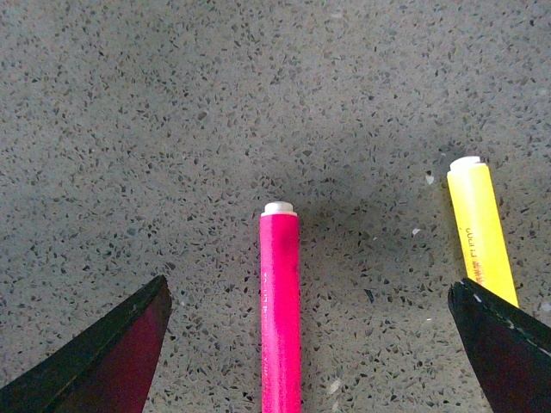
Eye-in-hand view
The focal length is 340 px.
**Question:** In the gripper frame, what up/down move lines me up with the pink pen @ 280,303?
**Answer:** down: 0.026 m

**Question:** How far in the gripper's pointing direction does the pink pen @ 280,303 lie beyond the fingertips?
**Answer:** approx. 0.019 m

